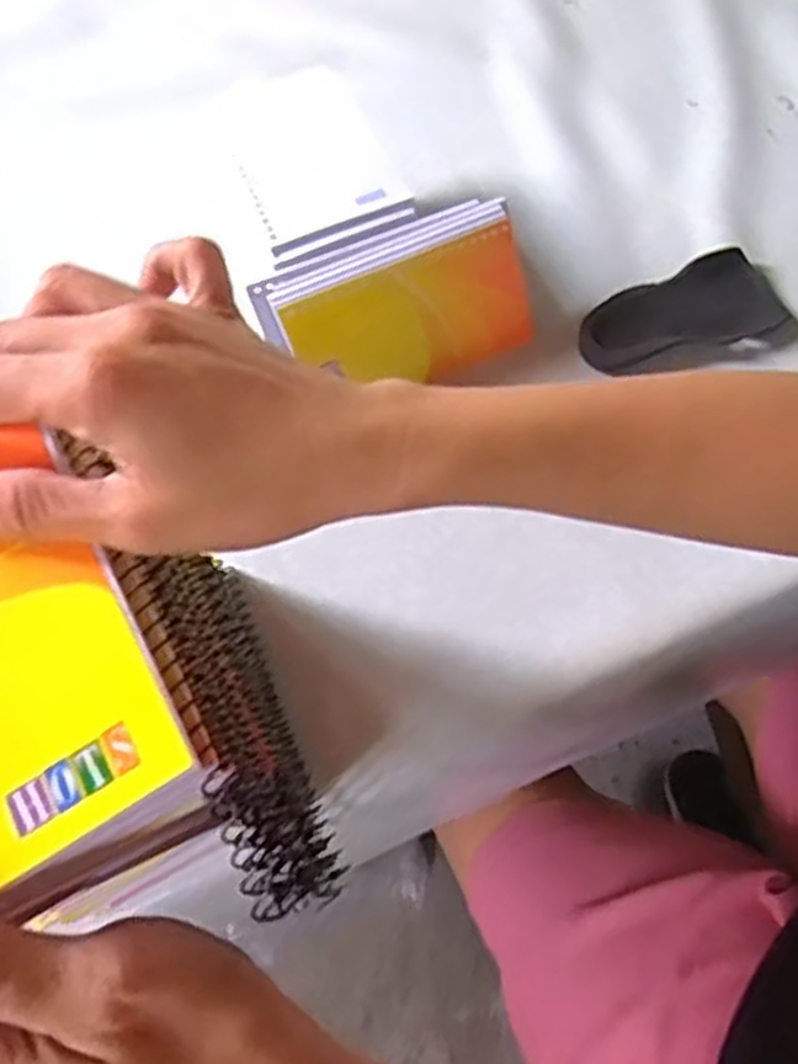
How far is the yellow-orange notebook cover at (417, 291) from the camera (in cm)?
48.7
